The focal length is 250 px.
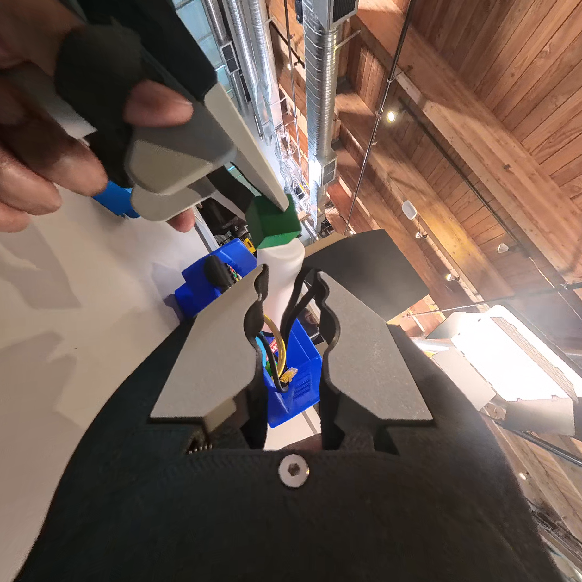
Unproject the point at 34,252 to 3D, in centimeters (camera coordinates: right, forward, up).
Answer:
(-15.9, 16.1, 2.4)

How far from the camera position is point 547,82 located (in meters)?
1.904

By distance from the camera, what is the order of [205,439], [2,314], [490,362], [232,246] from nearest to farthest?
[205,439]
[2,314]
[232,246]
[490,362]

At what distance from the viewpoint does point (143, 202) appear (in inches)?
5.99

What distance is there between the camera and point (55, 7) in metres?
0.087

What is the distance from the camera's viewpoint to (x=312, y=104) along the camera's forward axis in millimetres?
3500

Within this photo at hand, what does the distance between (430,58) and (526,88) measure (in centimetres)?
93.5

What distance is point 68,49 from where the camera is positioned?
8.8 centimetres

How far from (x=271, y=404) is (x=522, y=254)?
3760 millimetres

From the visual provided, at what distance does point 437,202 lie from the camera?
3.535 m

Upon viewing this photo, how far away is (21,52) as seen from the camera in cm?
9.1

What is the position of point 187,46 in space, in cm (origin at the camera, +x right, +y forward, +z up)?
(-4.2, 10.6, 9.9)

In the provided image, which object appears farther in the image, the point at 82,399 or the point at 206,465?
the point at 82,399

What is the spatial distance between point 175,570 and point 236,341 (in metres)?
0.053

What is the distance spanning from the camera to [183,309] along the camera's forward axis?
0.308m

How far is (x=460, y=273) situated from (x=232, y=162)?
4.004 meters

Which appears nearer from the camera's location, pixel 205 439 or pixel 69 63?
pixel 205 439

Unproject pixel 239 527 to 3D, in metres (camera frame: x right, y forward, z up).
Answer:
(-0.009, 0.042, -0.040)

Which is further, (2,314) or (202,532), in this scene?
(2,314)

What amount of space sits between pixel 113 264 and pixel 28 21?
17.7 cm

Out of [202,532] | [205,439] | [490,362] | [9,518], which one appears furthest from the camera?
[490,362]

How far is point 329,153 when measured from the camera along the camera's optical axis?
171.18 inches

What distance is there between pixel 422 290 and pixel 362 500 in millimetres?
890
